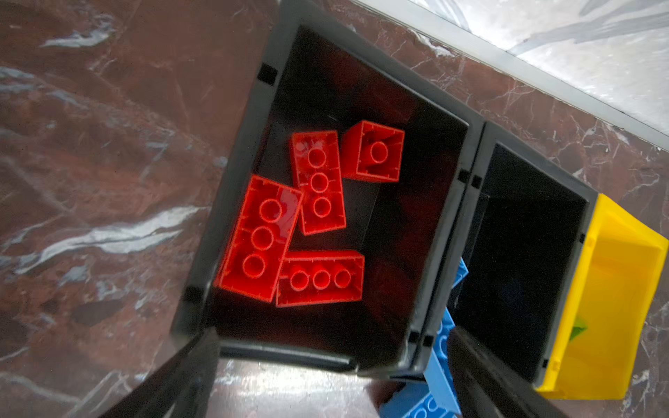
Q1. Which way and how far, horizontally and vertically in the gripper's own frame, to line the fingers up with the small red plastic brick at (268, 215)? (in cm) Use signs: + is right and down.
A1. (-3.9, -2.1)

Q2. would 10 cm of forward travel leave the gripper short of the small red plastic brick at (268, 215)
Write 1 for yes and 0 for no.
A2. 0

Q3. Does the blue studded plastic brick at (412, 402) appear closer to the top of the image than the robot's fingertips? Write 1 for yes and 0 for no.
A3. 0

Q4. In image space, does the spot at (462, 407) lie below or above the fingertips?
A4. below

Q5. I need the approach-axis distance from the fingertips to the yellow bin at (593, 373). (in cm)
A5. 7.0

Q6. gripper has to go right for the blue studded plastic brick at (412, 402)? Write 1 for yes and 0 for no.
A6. 1

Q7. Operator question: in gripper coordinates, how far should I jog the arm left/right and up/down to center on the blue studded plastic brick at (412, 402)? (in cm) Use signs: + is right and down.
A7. (7.1, 15.2)

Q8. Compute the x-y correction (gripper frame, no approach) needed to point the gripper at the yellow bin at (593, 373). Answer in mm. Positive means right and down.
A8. (249, 145)

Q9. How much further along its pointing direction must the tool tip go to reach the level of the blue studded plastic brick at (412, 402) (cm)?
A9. 5.1

